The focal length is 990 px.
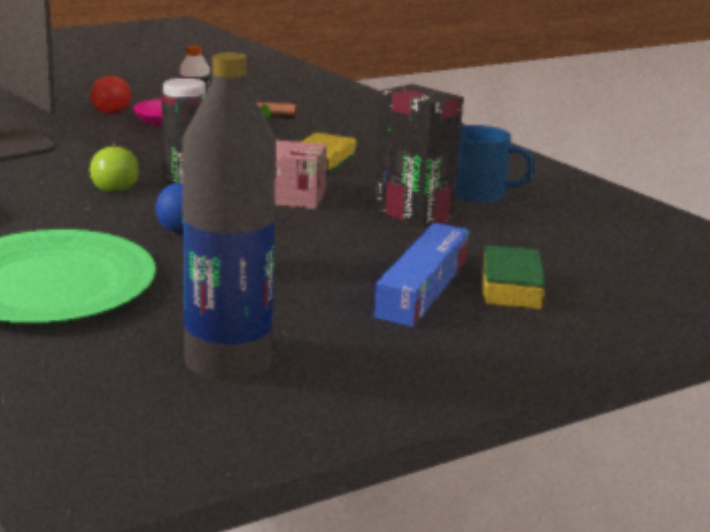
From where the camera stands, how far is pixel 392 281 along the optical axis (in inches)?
43.34

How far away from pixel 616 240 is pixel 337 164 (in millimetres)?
432

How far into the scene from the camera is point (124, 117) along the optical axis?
5.816 ft

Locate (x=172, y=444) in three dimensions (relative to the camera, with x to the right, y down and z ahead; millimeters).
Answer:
(-159, 155, 870)

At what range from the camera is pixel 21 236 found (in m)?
1.217

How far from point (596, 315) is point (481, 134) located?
0.437 metres

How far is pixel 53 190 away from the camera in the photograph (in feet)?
4.641

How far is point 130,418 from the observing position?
90.0 cm

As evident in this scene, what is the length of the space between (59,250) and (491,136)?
66.1cm

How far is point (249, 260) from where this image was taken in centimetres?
92.6

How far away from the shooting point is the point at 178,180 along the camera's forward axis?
57.12 inches

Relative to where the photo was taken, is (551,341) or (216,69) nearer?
(216,69)

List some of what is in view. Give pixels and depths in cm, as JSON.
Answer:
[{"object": "mug", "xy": [487, 164], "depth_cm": 143.7}, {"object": "plate", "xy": [45, 275], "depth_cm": 114.6}]

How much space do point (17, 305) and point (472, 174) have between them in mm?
677

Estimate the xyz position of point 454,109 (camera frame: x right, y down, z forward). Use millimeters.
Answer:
(128, -205, 1320)

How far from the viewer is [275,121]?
1.786 metres
